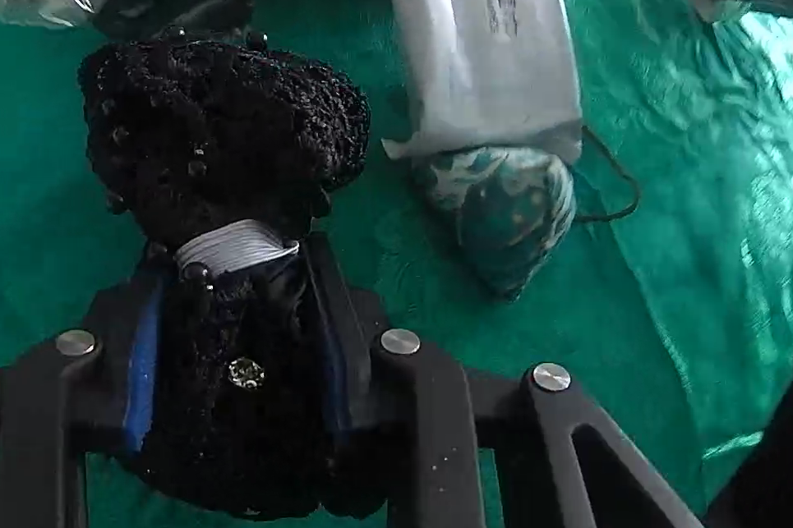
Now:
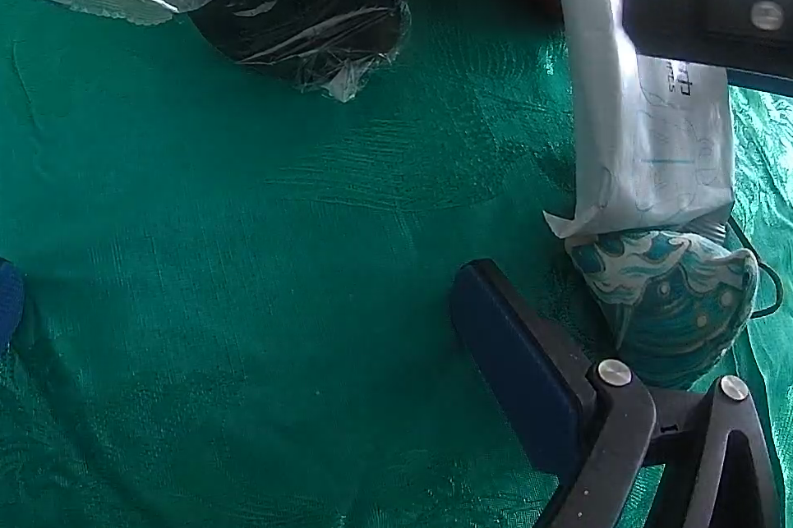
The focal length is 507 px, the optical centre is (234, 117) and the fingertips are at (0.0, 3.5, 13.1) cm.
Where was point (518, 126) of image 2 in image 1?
[370, 71]
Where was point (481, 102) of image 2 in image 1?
[337, 55]
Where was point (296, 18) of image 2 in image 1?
[166, 12]
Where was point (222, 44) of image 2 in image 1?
[118, 37]
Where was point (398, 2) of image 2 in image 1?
out of view
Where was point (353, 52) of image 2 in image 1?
[217, 31]
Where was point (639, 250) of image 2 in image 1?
[465, 164]
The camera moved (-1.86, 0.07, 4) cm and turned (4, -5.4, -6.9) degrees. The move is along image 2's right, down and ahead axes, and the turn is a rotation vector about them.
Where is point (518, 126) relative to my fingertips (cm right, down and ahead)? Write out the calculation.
Same point in image 1: (370, 71)
Lens distortion: too large to triangulate
Depth by eye ≈ 13.7 cm
Right of the camera ≈ 8.6 cm
Down from the camera ≈ 0.3 cm
Offset = (right, down, depth) − fingertips = (8.6, 0.3, 13.7) − (0.0, 3.5, 13.1) = (8.6, -3.2, 0.6) cm
Is that point where the fingertips would close? no
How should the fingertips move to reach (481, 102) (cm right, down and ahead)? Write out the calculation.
Same point in image 1: (337, 55)
Lens distortion: too large to triangulate
Depth by eye ≈ 14.2 cm
Right of the camera ≈ 7.5 cm
Down from the camera ≈ -0.5 cm
Offset = (right, down, depth) − fingertips = (7.5, -0.5, 14.2) − (0.0, 3.5, 13.1) = (7.5, -4.0, 1.1) cm
Is that point where the fingertips would close? no
